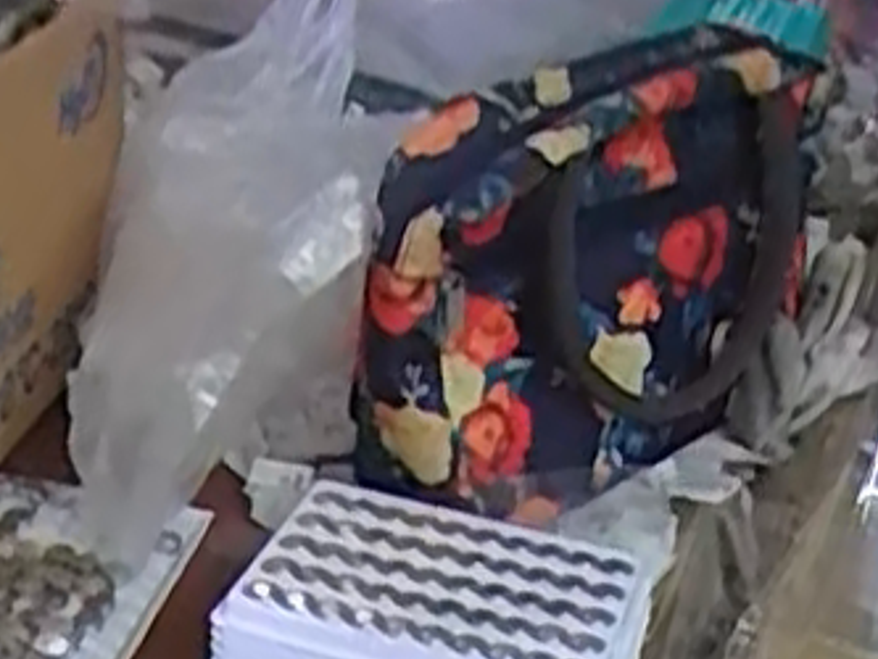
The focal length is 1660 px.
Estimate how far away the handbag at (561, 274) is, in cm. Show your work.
Edge pixels: (573, 59), (573, 507)
Actual size: about 17.8 cm
Size in the image = 507 - 59 = 448 px
Distance from the camera = focal length * actual size / size in the image = 1660 * 17.8 / 448 = 66.0 cm
